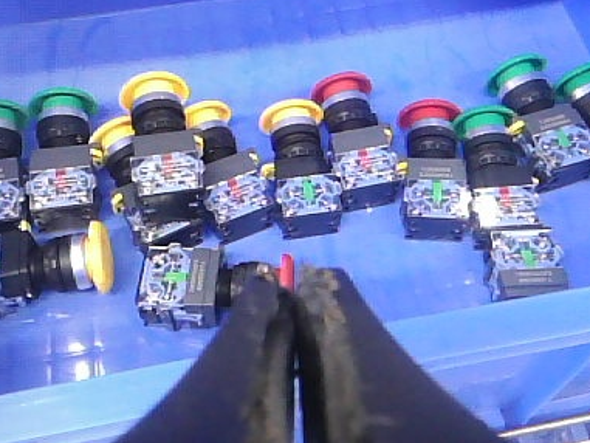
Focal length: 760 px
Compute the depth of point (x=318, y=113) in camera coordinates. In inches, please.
The camera is 17 inches from point (x=318, y=113).
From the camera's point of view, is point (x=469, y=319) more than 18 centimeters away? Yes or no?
yes
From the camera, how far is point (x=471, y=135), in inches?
I'd estimate 17 inches.
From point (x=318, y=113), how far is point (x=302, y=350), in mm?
Close to 341 millimeters.
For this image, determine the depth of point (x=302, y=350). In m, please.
Depth: 0.11 meters.
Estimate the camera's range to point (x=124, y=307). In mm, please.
Estimated at 404 millimeters.
